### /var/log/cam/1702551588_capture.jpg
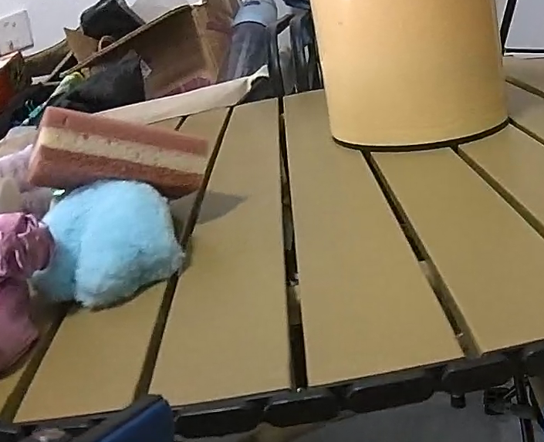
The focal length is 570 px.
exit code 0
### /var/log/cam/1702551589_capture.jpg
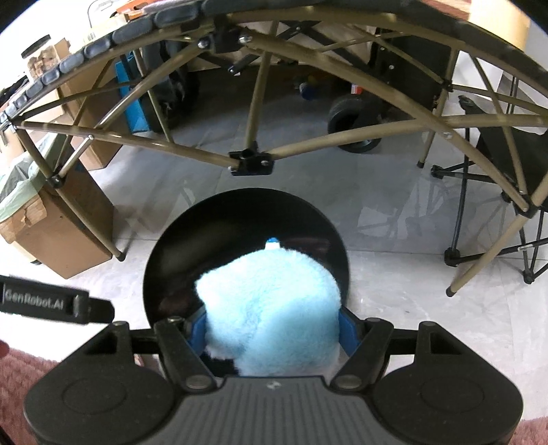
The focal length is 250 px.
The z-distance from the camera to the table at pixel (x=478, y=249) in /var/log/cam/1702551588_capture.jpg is 0.24 m.
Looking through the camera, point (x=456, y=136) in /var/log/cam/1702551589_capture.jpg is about 0.18 m away.
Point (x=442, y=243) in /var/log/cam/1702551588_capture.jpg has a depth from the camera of 0.26 m.
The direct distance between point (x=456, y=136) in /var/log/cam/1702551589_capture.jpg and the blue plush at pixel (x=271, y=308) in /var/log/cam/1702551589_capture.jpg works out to 0.23 m.
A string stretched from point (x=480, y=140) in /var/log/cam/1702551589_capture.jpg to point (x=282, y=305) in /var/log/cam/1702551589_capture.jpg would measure 0.76 m.
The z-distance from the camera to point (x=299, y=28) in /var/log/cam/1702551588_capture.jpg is 0.69 m.
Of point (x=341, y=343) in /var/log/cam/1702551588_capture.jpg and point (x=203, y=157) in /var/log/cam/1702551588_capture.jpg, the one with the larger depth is point (x=203, y=157) in /var/log/cam/1702551588_capture.jpg.
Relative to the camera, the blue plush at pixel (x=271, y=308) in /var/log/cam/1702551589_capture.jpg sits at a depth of 0.12 m.
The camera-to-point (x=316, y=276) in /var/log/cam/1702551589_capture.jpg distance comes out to 0.13 m.
